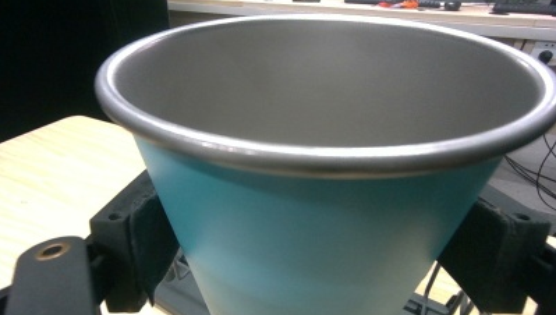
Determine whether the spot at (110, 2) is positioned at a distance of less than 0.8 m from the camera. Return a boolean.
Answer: false
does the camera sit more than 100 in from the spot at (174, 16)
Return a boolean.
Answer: false
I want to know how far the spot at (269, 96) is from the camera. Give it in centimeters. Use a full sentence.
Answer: The distance between the lens and the spot at (269, 96) is 11.1 cm.
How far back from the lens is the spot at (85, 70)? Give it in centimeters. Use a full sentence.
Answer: Relative to the camera, the spot at (85, 70) sits at a depth of 111.6 cm.
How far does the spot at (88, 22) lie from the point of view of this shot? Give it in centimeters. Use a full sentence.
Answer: From the viewpoint of this photo, the spot at (88, 22) is 108.0 cm away.
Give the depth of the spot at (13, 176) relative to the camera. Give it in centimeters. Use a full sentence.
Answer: The camera is separated from the spot at (13, 176) by 40.8 cm.
